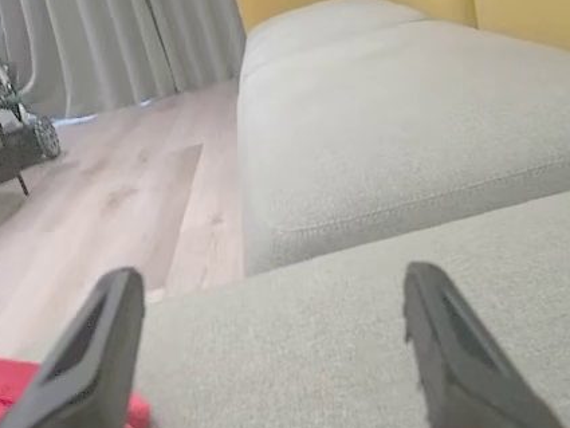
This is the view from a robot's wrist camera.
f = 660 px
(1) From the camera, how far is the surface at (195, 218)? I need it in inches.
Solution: 68.8 inches
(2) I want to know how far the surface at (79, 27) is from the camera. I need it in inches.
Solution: 139.7 inches
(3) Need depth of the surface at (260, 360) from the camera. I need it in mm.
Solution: 409 millimetres
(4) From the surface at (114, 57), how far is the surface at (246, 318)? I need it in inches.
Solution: 135.0 inches
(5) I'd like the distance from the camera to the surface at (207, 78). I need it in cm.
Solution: 366.7 centimetres
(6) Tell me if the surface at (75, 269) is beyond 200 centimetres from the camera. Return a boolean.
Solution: false
